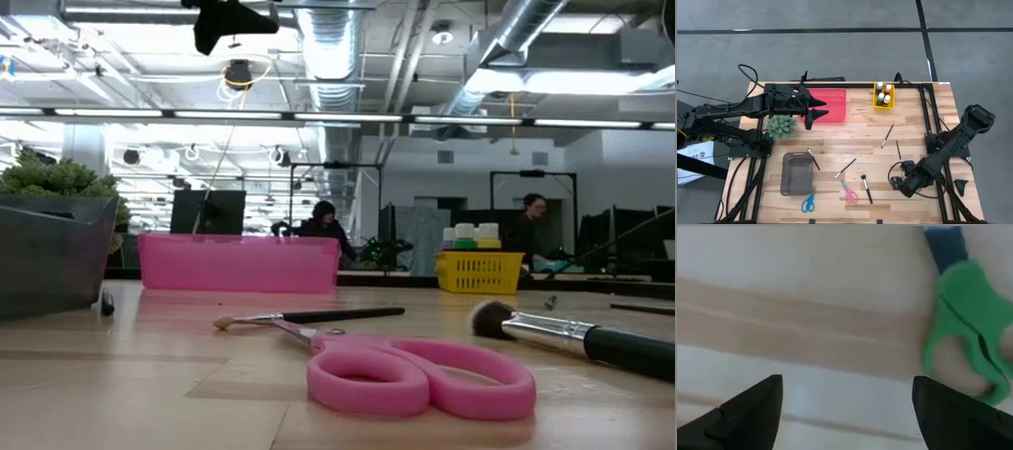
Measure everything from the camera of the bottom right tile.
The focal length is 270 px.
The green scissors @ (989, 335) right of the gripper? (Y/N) Y
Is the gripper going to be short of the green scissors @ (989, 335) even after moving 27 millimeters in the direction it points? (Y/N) N
